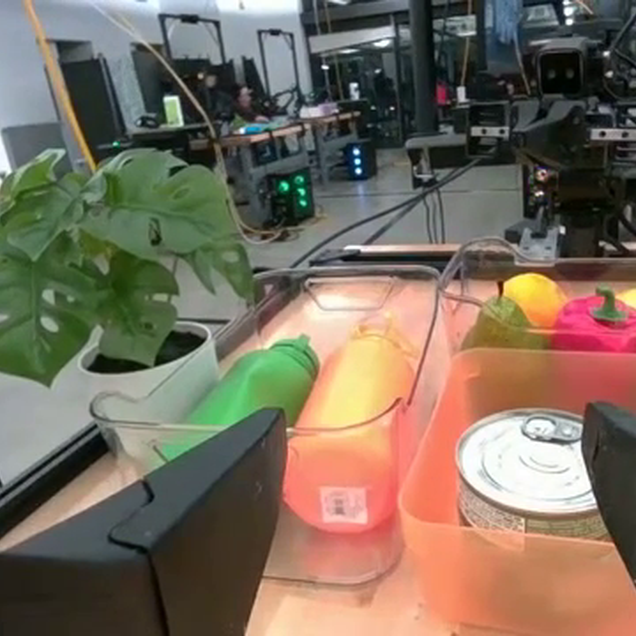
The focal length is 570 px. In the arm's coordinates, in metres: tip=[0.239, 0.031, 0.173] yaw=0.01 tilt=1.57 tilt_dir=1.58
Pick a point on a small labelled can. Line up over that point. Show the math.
Small labelled can: at (525, 493)
Going straight down, the gripper lands: below the image
Error right in the image ≈ 0.048 m
Error up in the image ≈ 0.127 m
Image right, in the arm's axes = (cos(yaw), sin(yaw)) = (cos(0.01), sin(0.01)) = (1.000, 0.010)
Image up, in the arm's axes = (-sin(yaw), cos(yaw)) = (-0.010, 1.000)
Move = error right · image right + error up · image up = 0.048 · (1.000, 0.010) + 0.127 · (-0.010, 1.000) = (0.047, 0.127) m
Target = tip + move = (0.239, 0.031) + (0.047, 0.127) = (0.286, 0.158) m
Distance to move = √(0.047² + 0.127²) = 0.135 m
Lined up already (within 0.02 m)? 0.135 ≥ 0.02, so no
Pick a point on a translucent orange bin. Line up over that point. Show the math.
Translucent orange bin: at (537, 585)
Going straight down, the gripper lands: below the image
Error right in the image ≈ 0.049 m
Error up in the image ≈ 0.104 m
Image right, in the arm's axes = (cos(yaw), sin(yaw)) = (cos(0.01), sin(0.01)) = (1.000, 0.010)
Image up, in the arm's axes = (-sin(yaw), cos(yaw)) = (-0.010, 1.000)
Move = error right · image right + error up · image up = 0.049 · (1.000, 0.010) + 0.104 · (-0.010, 1.000) = (0.048, 0.104) m
Target = tip + move = (0.239, 0.031) + (0.048, 0.104) = (0.287, 0.135) m
Distance to move = √(0.048² + 0.104²) = 0.115 m
Lined up already (within 0.02 m)? 0.115 ≥ 0.02, so no
